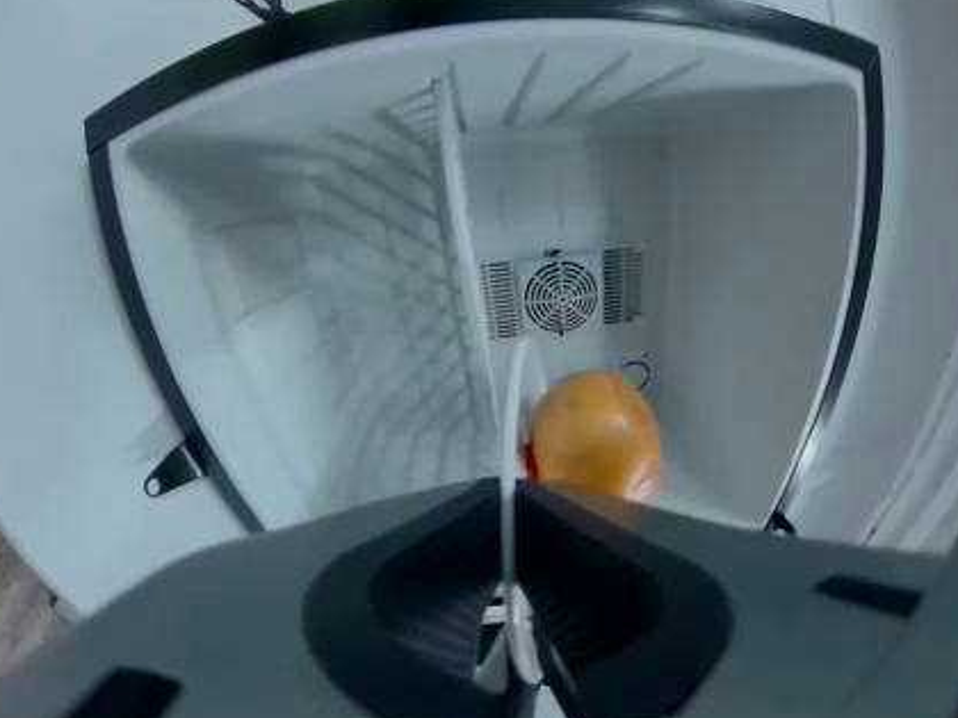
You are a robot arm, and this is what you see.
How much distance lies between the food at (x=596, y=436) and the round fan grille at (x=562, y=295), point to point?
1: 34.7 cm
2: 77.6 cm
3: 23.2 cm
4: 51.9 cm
3
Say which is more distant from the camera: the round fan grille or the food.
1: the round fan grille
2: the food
1
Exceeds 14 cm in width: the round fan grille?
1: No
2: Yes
1
